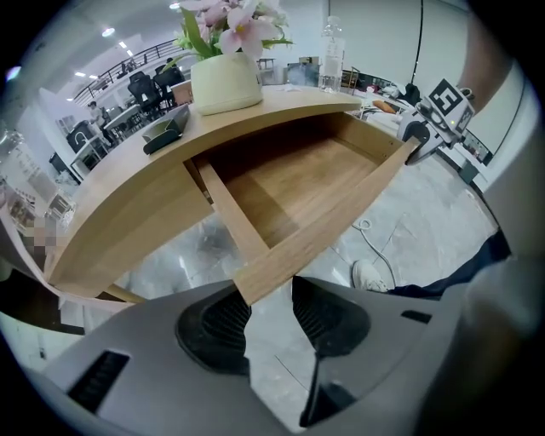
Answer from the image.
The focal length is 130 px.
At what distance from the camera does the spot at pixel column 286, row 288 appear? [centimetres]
43.4

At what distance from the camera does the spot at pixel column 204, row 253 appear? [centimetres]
56.8

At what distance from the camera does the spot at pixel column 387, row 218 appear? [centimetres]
54.5

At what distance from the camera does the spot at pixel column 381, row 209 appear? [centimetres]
57.4

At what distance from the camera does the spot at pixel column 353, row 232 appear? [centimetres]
52.6

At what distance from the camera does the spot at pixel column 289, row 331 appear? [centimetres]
34.9

